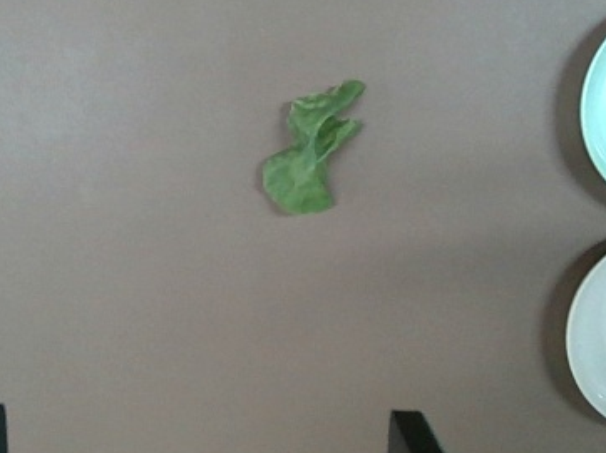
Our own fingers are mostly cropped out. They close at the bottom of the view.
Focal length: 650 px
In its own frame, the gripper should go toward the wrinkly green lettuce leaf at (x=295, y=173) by six centimetres to the right and five centimetres up.
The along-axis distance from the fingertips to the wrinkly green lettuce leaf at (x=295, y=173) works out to forty-three centimetres.
